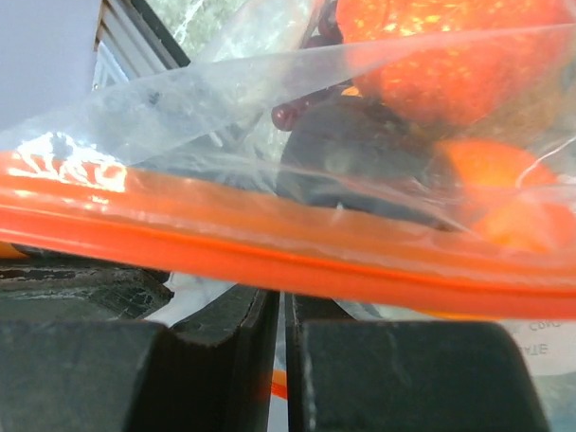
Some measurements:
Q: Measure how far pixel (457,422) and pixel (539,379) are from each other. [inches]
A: 10.1 inches
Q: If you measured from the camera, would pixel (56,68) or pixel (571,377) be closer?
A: pixel (571,377)
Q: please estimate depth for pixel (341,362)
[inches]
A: 1.2 inches
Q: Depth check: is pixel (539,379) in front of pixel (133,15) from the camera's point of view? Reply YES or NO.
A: YES
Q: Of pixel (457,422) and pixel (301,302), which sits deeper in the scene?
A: pixel (301,302)
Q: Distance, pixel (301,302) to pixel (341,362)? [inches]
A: 2.4 inches
